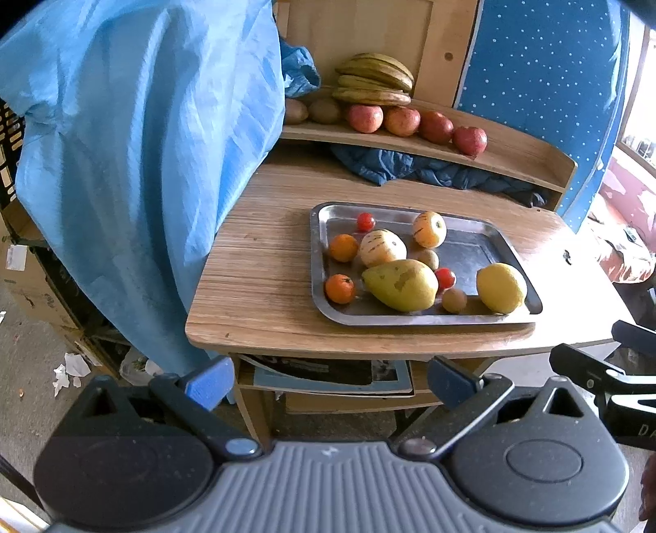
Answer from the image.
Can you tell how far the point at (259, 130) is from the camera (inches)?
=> 15.7 in
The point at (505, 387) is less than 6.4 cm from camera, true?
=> no
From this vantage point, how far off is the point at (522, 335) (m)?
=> 0.303 m
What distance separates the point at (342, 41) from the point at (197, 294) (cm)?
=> 51.2 cm
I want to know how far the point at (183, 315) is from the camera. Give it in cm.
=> 43.4 cm
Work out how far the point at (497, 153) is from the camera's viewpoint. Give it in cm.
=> 55.8 cm
